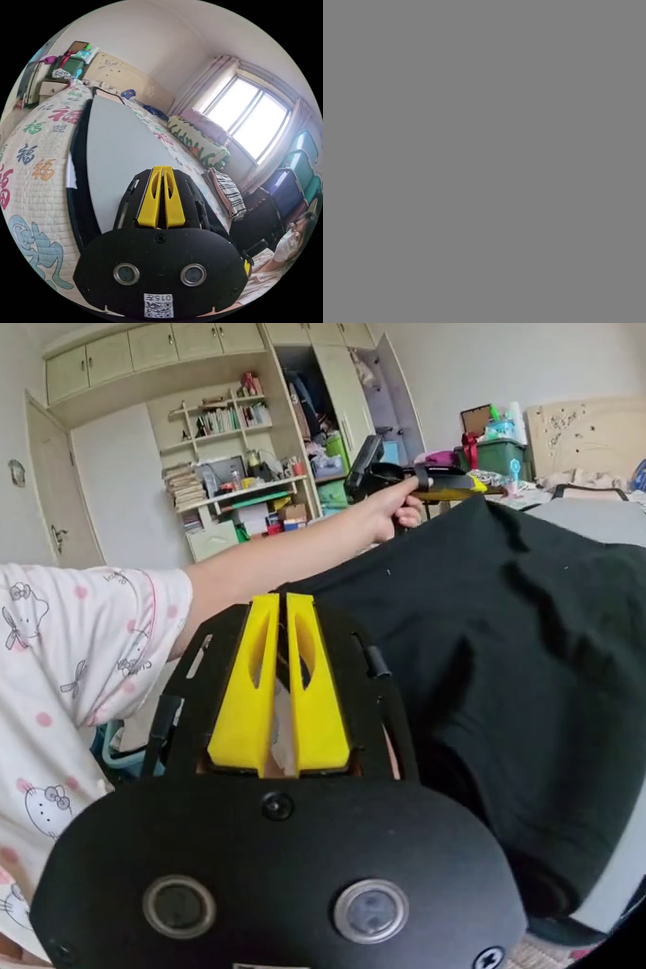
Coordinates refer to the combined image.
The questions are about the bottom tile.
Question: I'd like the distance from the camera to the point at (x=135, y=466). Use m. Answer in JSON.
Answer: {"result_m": 2.55}

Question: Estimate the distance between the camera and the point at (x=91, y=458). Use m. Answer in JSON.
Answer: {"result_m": 2.17}

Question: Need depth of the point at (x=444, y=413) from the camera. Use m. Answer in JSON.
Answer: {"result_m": 2.60}

